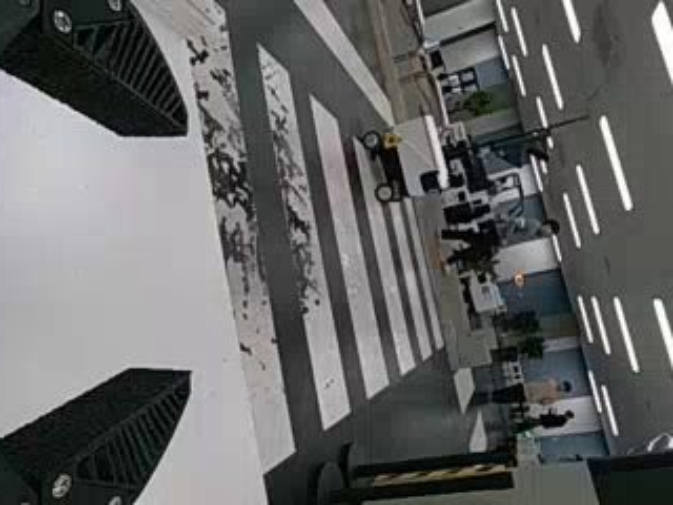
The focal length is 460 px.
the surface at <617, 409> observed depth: 383 in
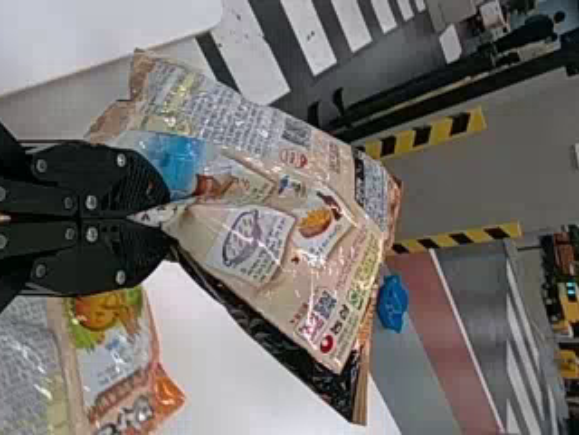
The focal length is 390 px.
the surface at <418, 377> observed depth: 104 in
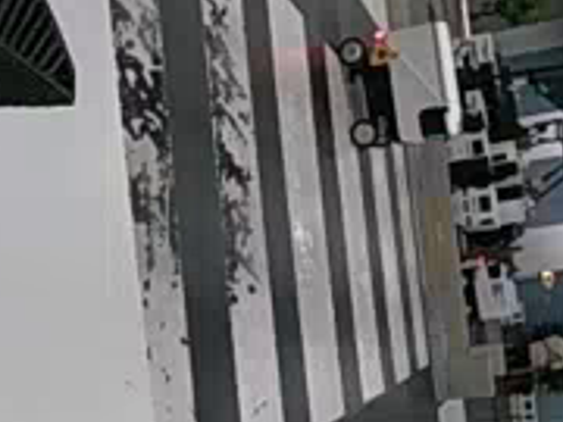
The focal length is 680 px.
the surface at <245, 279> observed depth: 105 in
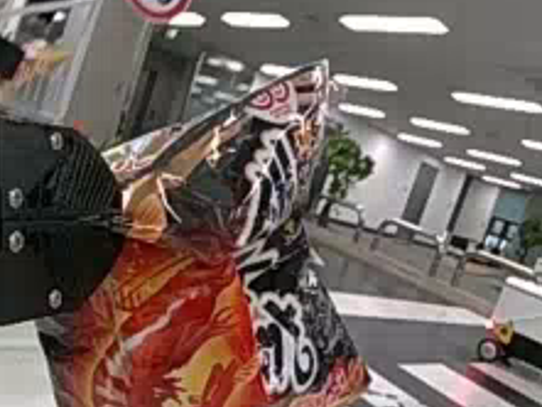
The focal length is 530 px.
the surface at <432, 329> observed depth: 187 in
